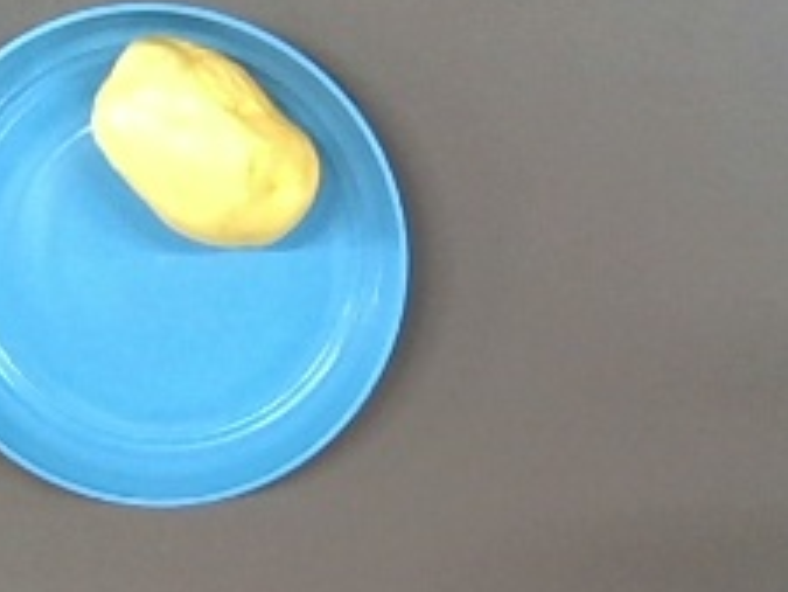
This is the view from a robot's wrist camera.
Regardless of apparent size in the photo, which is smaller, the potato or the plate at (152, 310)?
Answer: The potato
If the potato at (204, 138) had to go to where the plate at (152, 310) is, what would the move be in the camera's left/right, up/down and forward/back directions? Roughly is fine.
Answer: 29 millimetres to the left, 58 millimetres down, 62 millimetres forward
